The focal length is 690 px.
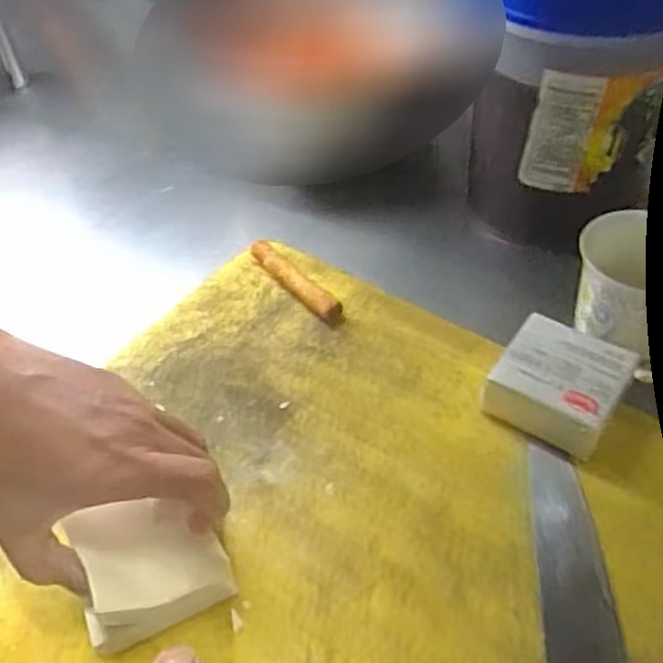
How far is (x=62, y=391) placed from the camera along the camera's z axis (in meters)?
0.348

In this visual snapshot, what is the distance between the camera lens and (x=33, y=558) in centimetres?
34.6

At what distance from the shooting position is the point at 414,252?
65.9 centimetres

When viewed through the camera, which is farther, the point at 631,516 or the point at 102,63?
the point at 102,63

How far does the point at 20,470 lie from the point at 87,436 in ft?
0.112

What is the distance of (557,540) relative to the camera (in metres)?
0.412

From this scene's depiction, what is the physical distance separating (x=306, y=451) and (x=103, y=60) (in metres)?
1.059

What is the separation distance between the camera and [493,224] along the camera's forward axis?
613 millimetres

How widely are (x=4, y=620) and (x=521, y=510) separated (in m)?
0.311

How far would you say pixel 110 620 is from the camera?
351mm

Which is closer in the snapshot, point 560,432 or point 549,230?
point 560,432

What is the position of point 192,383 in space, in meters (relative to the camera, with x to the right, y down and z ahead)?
(-0.102, 0.038, 0.507)

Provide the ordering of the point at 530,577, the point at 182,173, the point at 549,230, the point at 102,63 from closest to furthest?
the point at 530,577, the point at 549,230, the point at 182,173, the point at 102,63

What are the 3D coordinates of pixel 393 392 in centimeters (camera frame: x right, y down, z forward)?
(4.4, 4.3, 49.0)

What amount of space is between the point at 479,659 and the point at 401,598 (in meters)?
0.052

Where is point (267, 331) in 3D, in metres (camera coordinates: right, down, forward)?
(-0.050, 0.000, 0.540)

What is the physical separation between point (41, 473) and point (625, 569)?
0.324 m

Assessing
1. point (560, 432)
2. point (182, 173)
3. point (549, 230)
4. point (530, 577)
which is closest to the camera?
point (530, 577)

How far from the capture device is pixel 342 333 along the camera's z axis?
533 mm

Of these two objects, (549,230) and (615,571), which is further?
(549,230)

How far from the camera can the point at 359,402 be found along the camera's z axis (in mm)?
485

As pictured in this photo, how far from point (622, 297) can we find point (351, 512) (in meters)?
0.226

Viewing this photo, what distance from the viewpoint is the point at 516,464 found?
448 mm
